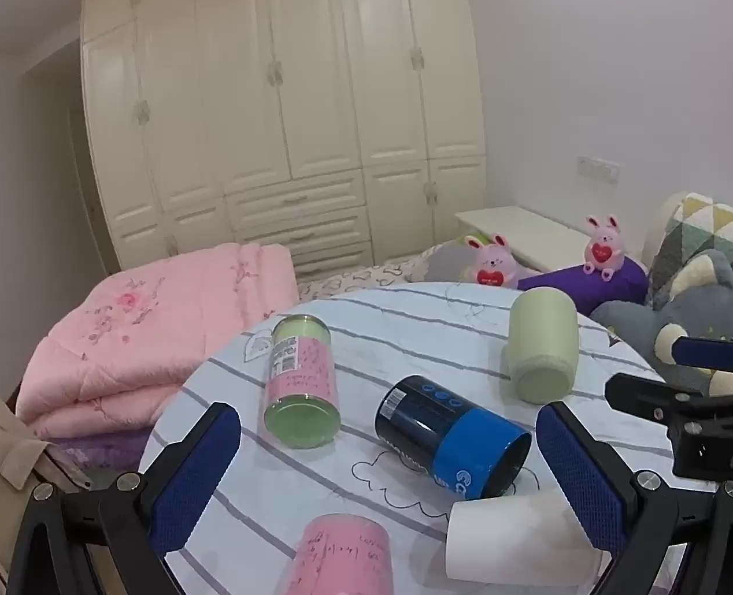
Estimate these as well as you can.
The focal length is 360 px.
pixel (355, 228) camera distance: 208 centimeters.
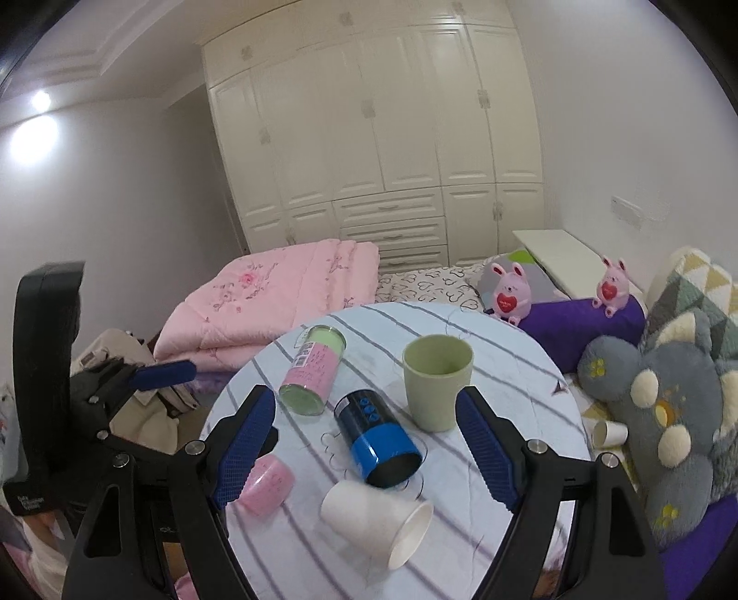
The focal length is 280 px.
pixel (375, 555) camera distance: 18 centimeters.
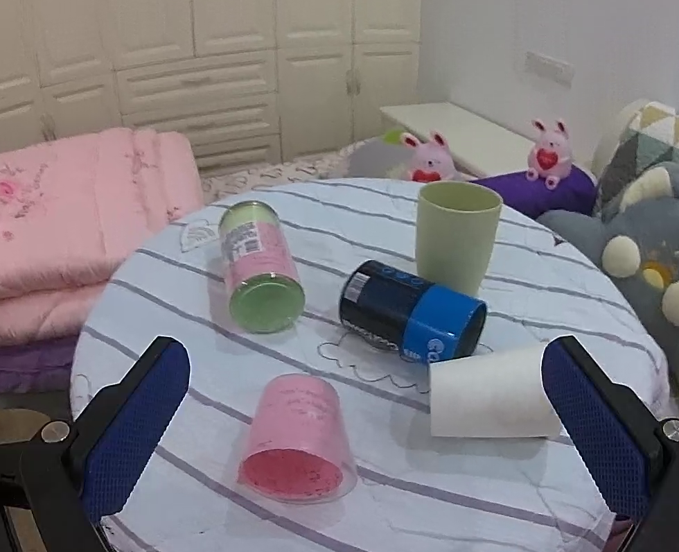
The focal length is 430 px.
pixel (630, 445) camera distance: 6 centimeters.
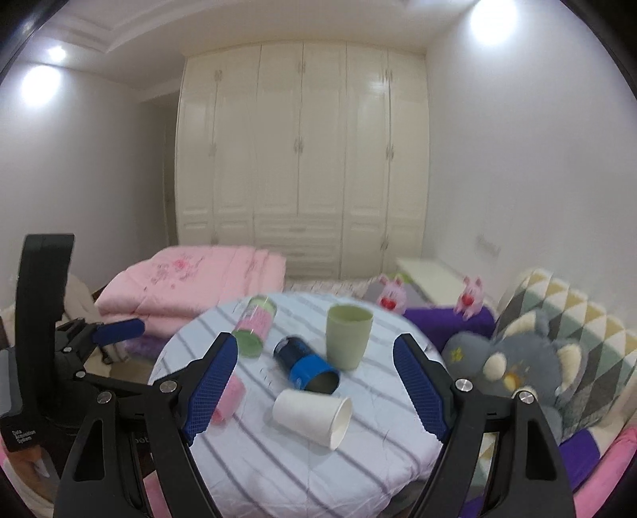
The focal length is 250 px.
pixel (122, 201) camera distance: 228 centimeters.
